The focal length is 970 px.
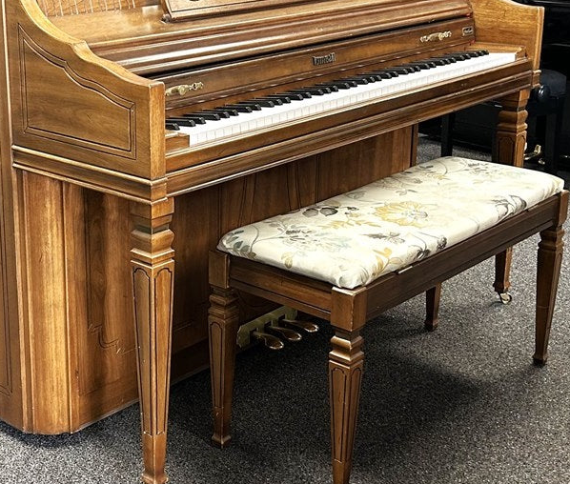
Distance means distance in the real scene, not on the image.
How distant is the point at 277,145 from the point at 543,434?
0.95 m

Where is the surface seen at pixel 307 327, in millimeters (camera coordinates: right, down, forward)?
(59, 227, 2622)

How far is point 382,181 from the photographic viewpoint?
240 cm

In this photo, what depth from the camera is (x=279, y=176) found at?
2556 millimetres

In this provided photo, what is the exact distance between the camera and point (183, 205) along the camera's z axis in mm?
2291

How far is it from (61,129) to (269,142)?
0.41 m

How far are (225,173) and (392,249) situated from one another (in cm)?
36

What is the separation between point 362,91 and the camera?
217 centimetres

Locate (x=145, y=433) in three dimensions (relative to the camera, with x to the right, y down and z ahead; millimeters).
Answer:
(-275, 375, 1927)

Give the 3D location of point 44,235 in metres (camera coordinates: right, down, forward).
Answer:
(-0.50, -0.01, 2.00)

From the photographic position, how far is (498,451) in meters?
2.21

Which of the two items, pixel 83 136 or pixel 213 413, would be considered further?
pixel 213 413

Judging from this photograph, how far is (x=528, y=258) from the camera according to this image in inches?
133

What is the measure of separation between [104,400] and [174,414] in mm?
175

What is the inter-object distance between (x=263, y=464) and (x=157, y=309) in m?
0.50

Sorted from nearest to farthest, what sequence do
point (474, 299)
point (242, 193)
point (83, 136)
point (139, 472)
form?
point (83, 136)
point (139, 472)
point (242, 193)
point (474, 299)

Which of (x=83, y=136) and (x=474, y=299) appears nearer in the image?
(x=83, y=136)

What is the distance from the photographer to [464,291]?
3.10m

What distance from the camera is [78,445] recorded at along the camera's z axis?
85.8 inches

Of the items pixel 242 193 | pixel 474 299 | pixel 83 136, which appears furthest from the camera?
pixel 474 299

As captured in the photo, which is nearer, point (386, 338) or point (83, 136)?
point (83, 136)

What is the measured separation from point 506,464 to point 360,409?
1.21 feet

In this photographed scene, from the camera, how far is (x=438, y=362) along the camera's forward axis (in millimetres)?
2630
